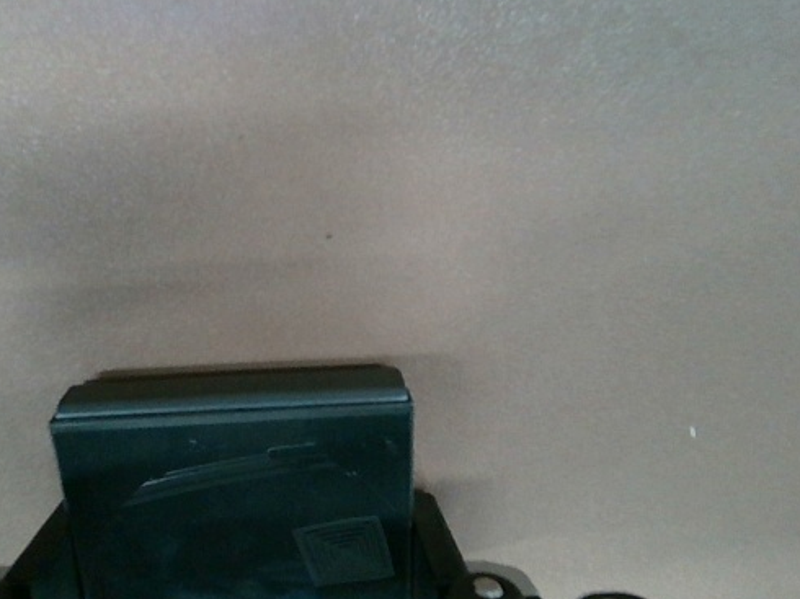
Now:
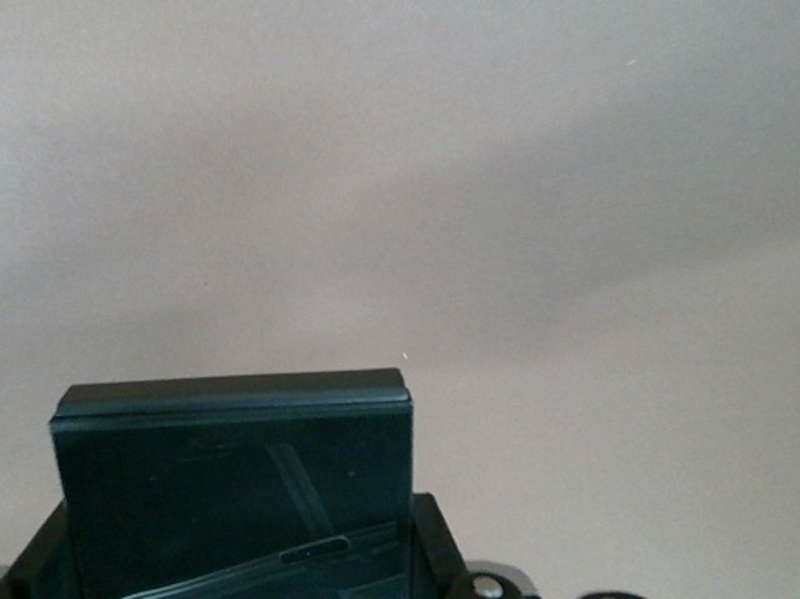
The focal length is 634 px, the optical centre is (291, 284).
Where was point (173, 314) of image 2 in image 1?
[249, 296]
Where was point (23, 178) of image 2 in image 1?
out of view
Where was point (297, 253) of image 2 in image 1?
[542, 195]
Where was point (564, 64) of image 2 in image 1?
out of view
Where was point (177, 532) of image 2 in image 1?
moved
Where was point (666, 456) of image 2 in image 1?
out of view
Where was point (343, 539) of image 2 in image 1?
moved
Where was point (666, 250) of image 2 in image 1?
out of view
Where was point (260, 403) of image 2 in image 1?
moved
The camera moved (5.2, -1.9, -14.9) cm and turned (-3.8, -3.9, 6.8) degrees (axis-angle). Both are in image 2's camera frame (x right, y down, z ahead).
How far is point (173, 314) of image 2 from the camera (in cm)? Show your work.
Same point in image 1: (249, 296)
Lens distortion: small
With the camera's turn undone = (249, 296) rotated by (3.8, 3.9, -6.8) degrees = (291, 256)
Shift in x = 291 - 173 = 118 px
Pixels from centre = 291 - 291 = 0 px
Depth = (focal length * move right - pixels from centre * move ahead) / shift = (634 * 5.2 - 0 * (-14.9)) / 118 = (3296.8 - 0) / 118 = 3296.8 / 118 = 27.9 cm
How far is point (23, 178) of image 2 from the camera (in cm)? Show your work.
Same point in image 1: out of view, so can't triangulate
Estimated depth ≈ 25.9 cm
